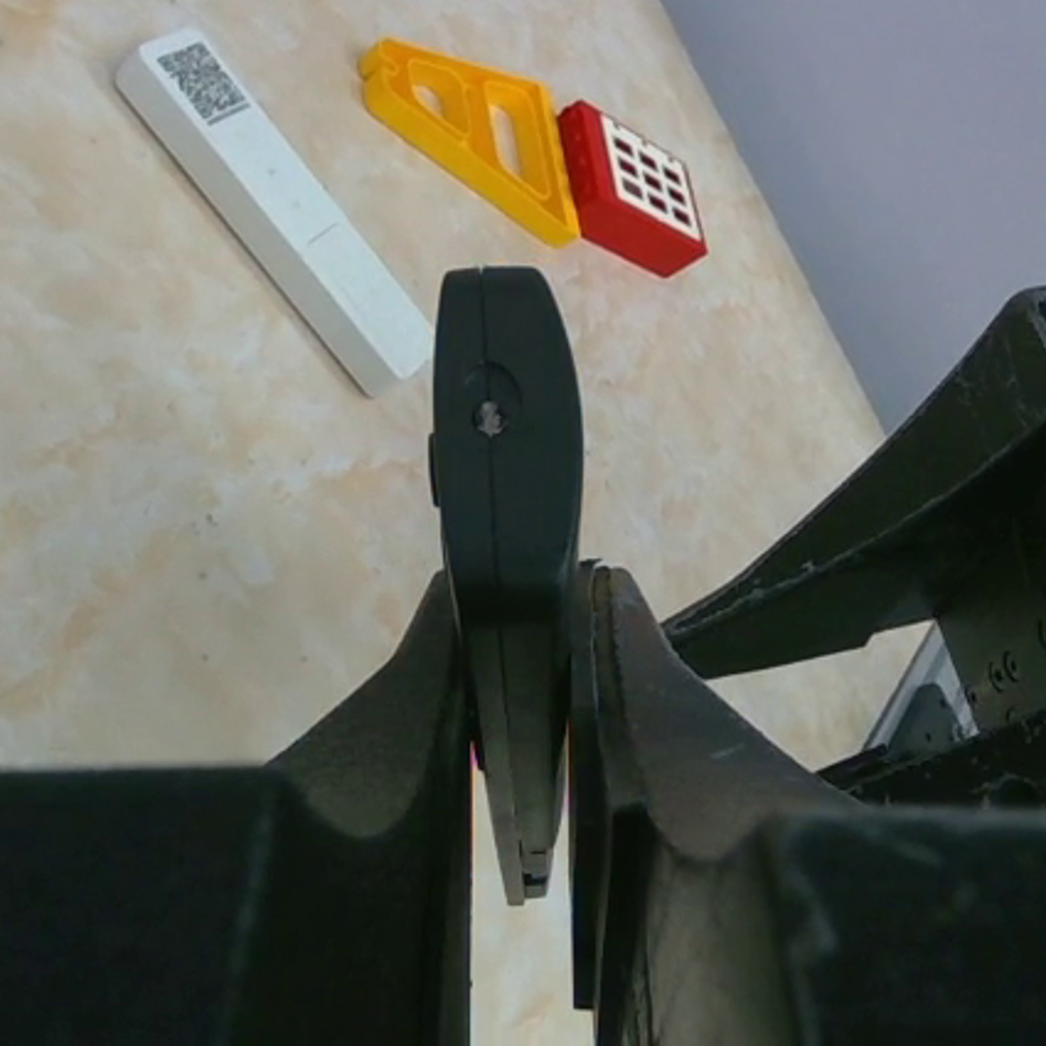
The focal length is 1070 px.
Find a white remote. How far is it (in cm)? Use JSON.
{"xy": [180, 87], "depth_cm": 37.4}
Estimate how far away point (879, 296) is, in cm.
82.7
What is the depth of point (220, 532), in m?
0.342
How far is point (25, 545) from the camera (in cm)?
29.5
